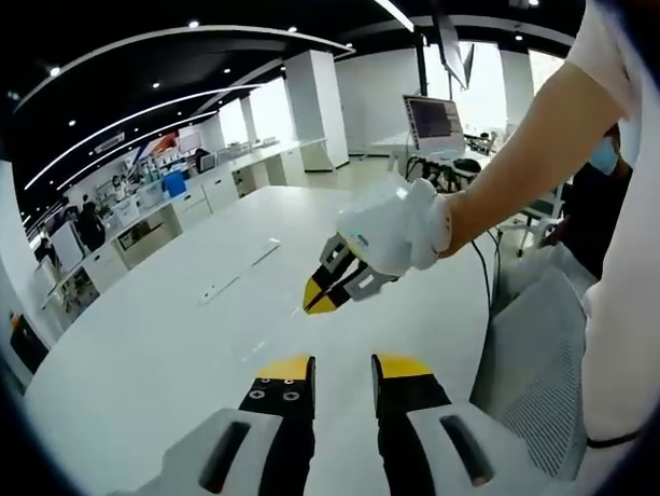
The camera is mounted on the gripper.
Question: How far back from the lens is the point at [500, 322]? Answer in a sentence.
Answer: From the viewpoint of this photo, the point at [500, 322] is 29.4 cm away.

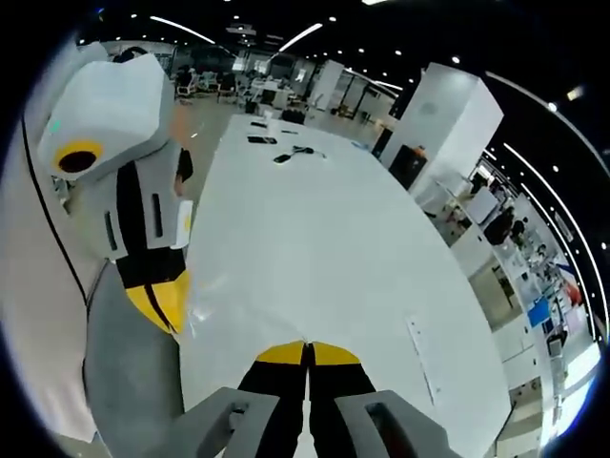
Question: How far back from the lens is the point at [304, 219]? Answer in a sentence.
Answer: From the viewpoint of this photo, the point at [304, 219] is 65.1 cm away.

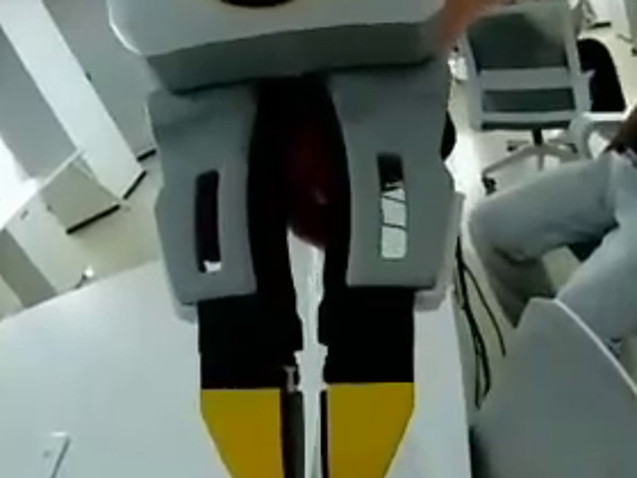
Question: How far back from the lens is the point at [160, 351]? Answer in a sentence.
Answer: From the viewpoint of this photo, the point at [160, 351] is 71.2 cm away.

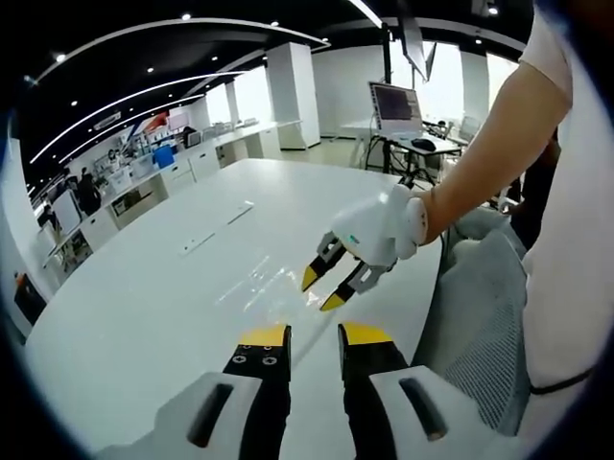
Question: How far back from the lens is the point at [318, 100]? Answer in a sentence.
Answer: From the viewpoint of this photo, the point at [318, 100] is 448.6 cm away.

